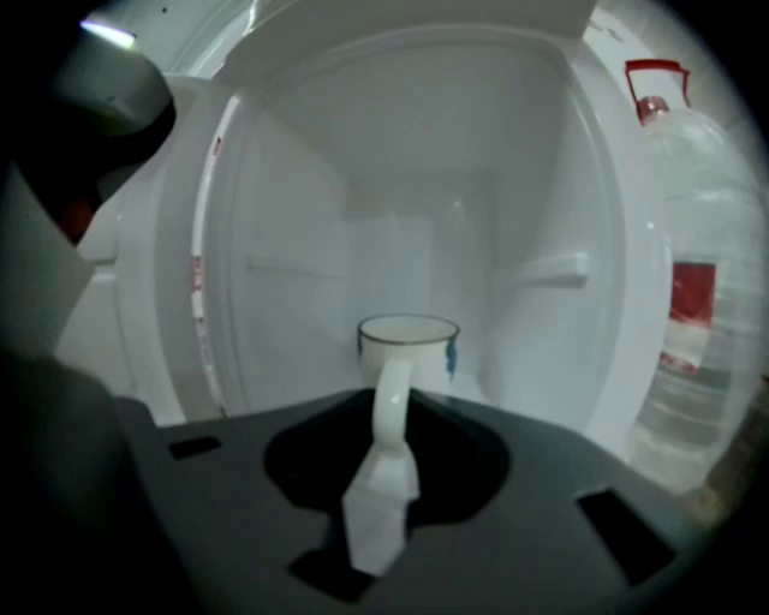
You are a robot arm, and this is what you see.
- Estimate the handle at (391, 398)'s real width, not how big it looks in the image.
- 0.7 inches
- Please tell me the depth of the handle at (391, 398) as seen from the camera.
1. 5.1 inches 2. 3.6 inches
- 2.
- Estimate the camera's range to the white cup.
1. 2.8 inches 2. 6.3 inches 3. 4.2 inches
- 3.
